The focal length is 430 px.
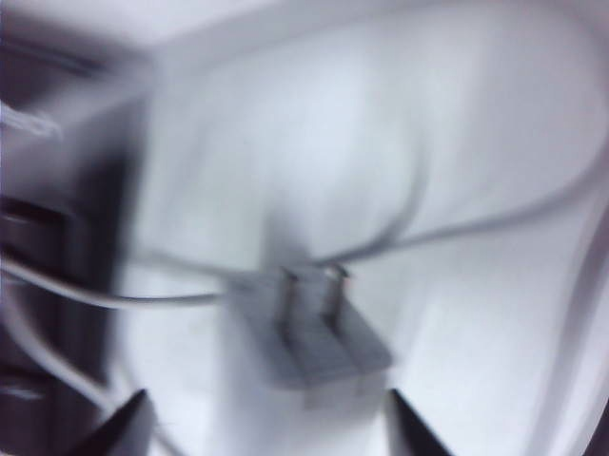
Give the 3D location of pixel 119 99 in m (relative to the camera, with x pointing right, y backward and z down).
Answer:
(-0.052, -0.118, -0.035)

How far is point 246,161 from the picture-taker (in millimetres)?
129

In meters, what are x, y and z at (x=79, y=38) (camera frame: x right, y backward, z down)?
(-0.060, -0.113, -0.049)

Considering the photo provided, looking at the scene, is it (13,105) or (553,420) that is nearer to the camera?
(13,105)

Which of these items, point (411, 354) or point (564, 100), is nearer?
point (564, 100)

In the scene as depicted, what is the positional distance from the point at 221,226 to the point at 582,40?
0.110m

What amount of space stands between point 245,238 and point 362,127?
0.050 m

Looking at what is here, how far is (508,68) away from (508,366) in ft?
0.307

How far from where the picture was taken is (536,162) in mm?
119

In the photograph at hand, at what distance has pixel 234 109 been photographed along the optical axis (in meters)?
0.123

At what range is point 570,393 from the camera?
144 millimetres

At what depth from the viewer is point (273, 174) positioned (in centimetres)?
12.9

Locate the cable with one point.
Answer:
(172, 299)

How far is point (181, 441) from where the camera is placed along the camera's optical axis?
0.176 m

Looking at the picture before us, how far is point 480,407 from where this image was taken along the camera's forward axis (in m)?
0.151

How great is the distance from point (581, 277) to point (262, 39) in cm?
11.5

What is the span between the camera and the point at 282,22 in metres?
0.113
